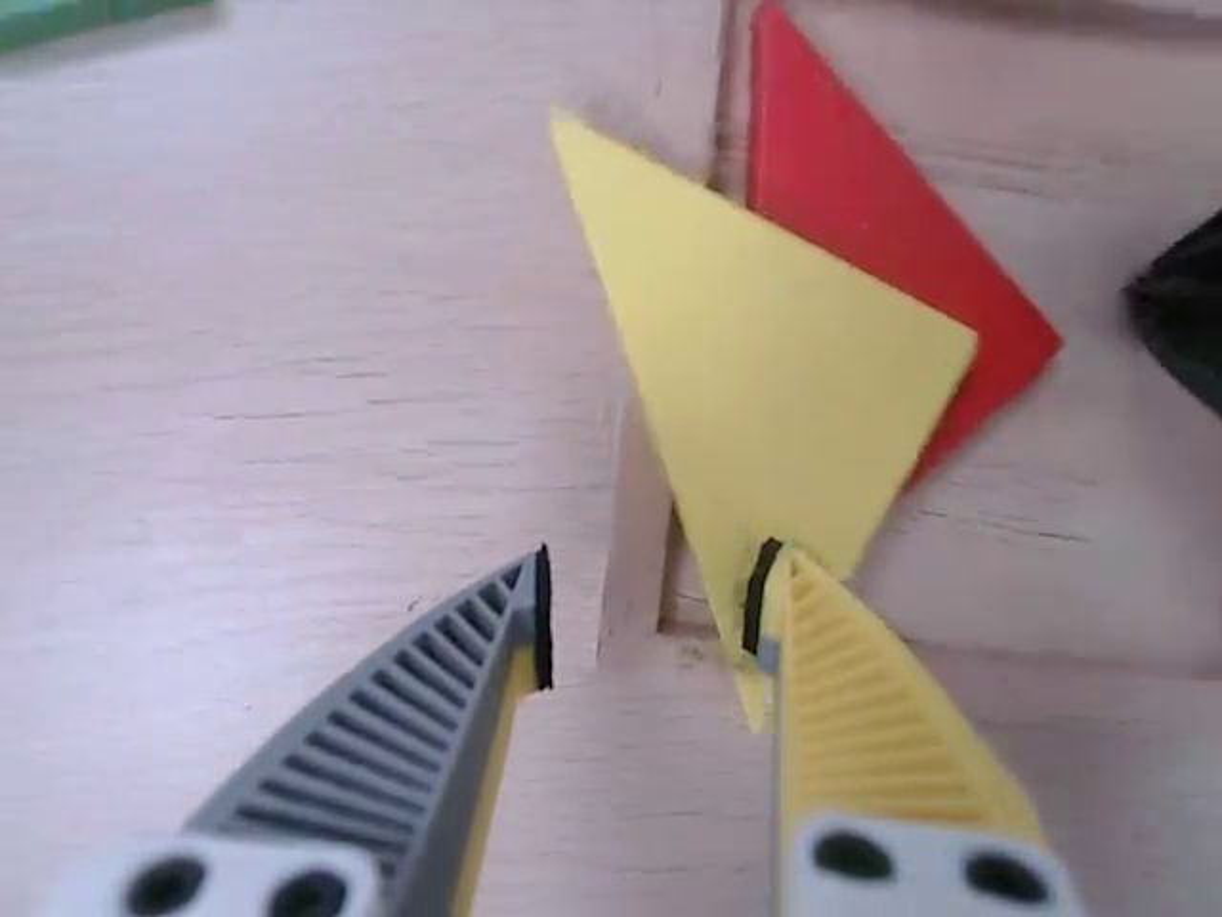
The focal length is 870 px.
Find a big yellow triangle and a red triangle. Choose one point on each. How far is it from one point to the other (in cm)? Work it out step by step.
Big yellow triangle: pixel (795, 381), depth ≈ 13.7 cm
Red triangle: pixel (829, 176), depth ≈ 13.7 cm
Gap across the image ≈ 3.2 cm
Depth gap = 13.7 - 13.7 = 0.0 cm
Distance = √(gap across the image² + depth gap²) = √(3.2² + 0.0²) = 3.2 cm
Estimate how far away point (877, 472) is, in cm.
13.9
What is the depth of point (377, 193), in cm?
13.7
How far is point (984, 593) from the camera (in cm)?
14.9
